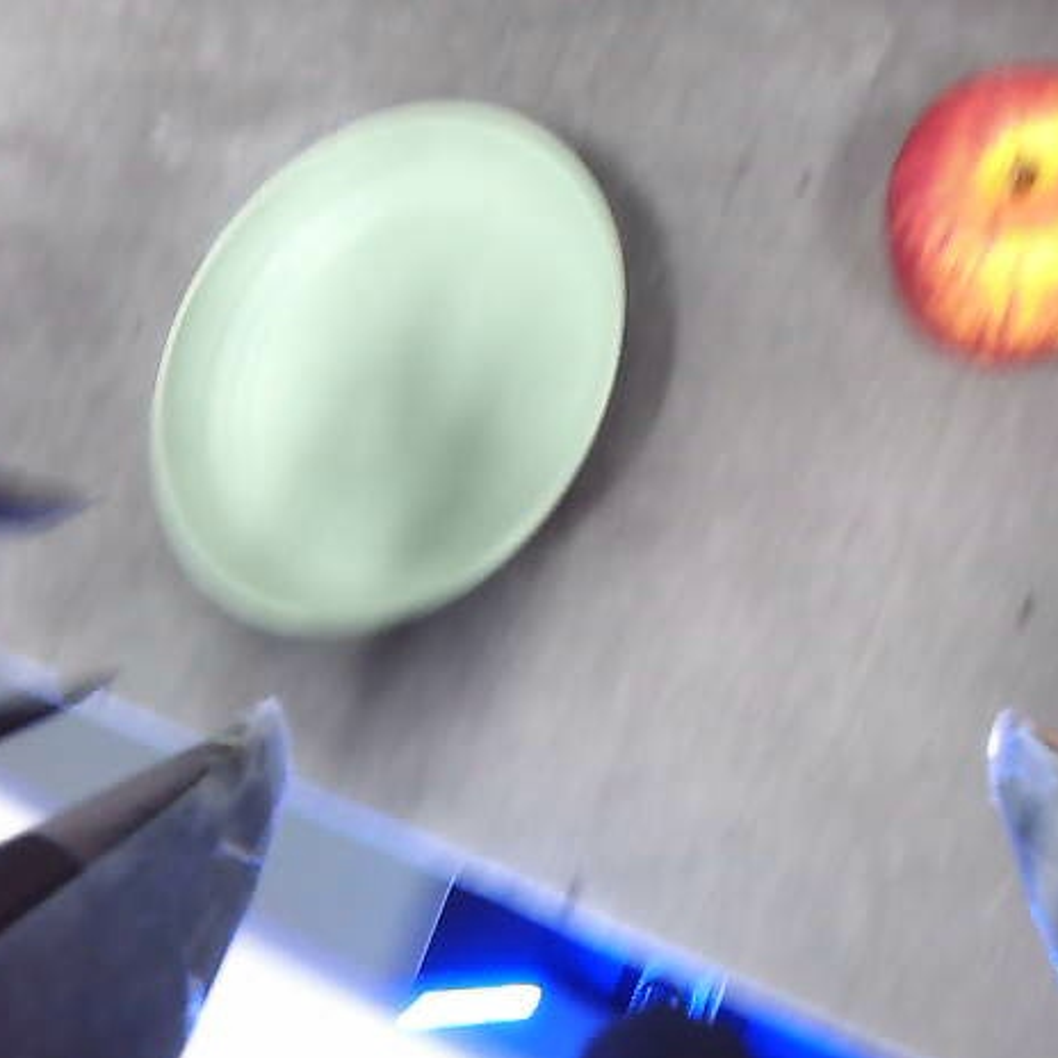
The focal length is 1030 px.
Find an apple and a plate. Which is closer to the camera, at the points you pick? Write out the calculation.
Apple: at (1022, 174), depth ~ 27.0 cm
Plate: at (393, 350), depth ~ 40.9 cm
Compare the depths: 27.0 < 40.9
Closer to the camera: apple
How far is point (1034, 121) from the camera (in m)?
0.270
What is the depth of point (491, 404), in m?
0.385
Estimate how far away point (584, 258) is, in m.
0.377
